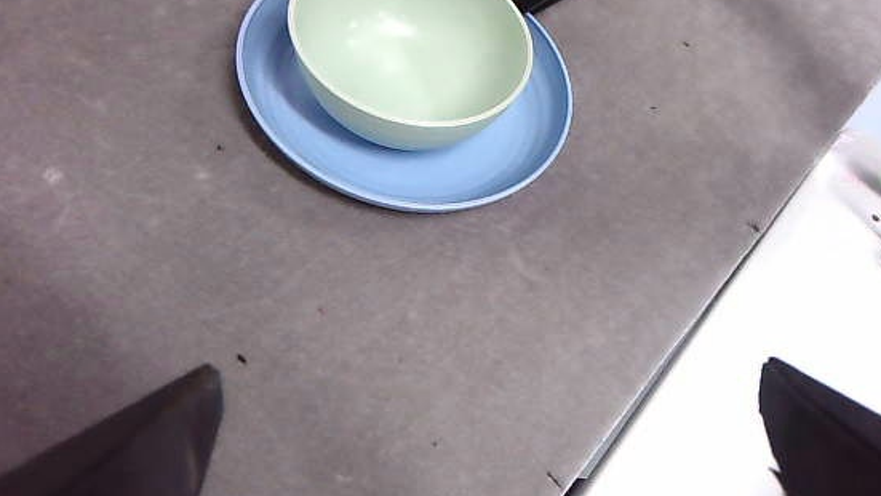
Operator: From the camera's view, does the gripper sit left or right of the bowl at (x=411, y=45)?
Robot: right
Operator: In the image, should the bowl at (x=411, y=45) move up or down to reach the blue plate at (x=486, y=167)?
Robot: down
